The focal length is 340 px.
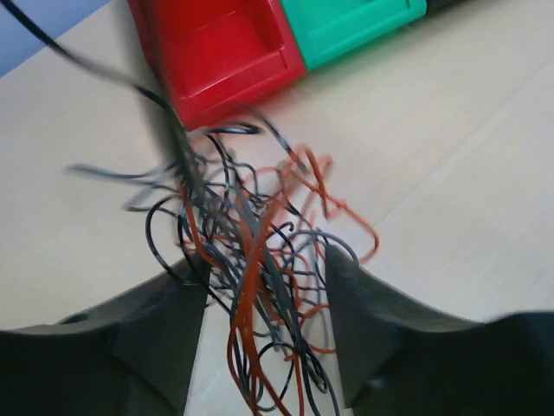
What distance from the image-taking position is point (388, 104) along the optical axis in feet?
0.99

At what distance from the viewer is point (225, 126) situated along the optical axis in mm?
329

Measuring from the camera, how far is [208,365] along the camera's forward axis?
237mm

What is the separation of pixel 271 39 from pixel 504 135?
0.22 metres

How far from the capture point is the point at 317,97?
0.32 m

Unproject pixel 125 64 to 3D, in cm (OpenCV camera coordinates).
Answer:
(-18.9, -17.9, 41.6)

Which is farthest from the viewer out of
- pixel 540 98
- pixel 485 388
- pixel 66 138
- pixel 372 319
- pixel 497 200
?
pixel 66 138

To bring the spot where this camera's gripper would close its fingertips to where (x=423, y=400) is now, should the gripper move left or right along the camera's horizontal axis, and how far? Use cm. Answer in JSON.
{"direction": "right", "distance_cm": 2.6}

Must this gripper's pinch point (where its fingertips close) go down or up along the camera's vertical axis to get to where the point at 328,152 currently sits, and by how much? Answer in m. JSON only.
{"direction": "up", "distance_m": 0.068}

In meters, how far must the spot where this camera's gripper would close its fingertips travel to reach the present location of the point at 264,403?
0.12

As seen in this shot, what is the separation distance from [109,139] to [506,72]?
0.38 meters

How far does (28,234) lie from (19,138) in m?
0.14

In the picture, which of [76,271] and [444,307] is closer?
[444,307]

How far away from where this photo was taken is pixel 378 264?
24.2 cm

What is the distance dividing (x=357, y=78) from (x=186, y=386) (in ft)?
0.99

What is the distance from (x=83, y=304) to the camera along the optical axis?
0.28 meters

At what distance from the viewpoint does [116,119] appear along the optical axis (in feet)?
1.23

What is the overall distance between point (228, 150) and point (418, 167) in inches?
6.55

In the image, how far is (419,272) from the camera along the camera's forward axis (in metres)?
0.23

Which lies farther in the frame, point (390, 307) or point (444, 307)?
point (444, 307)

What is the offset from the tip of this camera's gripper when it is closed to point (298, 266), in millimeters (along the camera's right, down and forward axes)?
(20, 22, 106)

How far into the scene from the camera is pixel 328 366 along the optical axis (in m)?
0.22

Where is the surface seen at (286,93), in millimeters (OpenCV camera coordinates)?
(8, -114, 333)

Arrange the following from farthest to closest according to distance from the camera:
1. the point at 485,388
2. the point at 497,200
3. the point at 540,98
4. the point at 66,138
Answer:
the point at 66,138
the point at 540,98
the point at 497,200
the point at 485,388

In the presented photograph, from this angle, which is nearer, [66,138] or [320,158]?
[320,158]

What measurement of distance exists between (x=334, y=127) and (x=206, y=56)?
0.18 m

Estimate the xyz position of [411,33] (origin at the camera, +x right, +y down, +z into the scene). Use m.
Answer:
(0.130, -0.173, 0.333)
